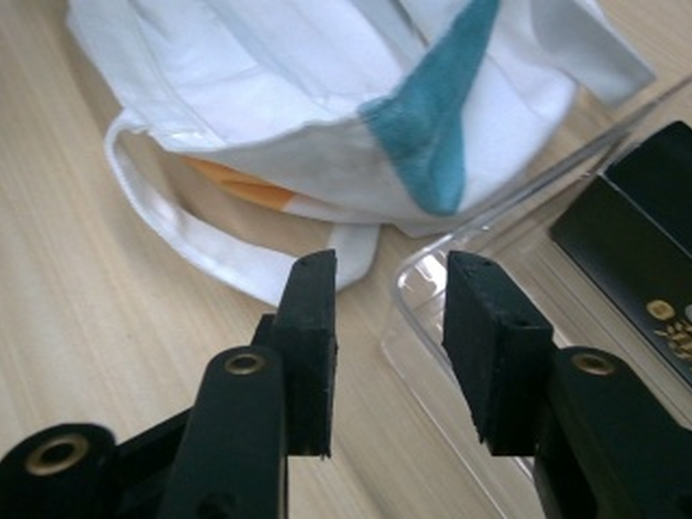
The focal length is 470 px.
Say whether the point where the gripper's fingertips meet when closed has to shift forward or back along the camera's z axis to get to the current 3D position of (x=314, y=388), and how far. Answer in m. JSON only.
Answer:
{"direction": "back", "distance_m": 0.037}

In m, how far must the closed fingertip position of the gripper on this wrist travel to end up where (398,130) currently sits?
0.056

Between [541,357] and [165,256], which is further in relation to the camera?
[165,256]

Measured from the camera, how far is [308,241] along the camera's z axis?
0.759 feet

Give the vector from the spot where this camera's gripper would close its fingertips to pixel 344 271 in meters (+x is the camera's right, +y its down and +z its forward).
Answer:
(-0.011, -0.001, 0.105)

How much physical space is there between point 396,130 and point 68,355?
6.79 inches

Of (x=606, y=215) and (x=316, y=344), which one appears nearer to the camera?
(x=316, y=344)

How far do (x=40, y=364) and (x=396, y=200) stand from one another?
6.69 inches

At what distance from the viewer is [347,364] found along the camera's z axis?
0.682ft

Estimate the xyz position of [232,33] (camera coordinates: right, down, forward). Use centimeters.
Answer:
(-6.4, -12.8, 26.5)

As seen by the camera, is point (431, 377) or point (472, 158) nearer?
point (472, 158)

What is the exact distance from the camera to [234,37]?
10.39 inches

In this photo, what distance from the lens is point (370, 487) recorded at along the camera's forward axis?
0.189 meters

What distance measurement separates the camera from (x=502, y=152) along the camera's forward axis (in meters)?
0.181

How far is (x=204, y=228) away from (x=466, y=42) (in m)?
0.132

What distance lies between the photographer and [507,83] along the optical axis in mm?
195

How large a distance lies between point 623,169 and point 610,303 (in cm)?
7.1

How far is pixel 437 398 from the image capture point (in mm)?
203

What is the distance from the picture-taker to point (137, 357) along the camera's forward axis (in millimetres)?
207

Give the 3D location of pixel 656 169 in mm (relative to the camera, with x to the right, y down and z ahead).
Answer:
(120, -35, 179)

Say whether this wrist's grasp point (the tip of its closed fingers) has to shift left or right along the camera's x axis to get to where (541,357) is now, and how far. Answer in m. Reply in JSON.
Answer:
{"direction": "right", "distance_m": 0.020}

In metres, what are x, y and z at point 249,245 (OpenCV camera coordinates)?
(-0.043, -0.006, 0.210)

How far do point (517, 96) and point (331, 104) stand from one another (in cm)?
8.5

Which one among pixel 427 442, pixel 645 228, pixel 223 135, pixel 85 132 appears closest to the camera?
pixel 645 228

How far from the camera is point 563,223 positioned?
0.215 metres

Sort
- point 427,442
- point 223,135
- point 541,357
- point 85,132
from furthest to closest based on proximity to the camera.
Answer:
point 85,132
point 223,135
point 427,442
point 541,357

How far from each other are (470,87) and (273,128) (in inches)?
3.67
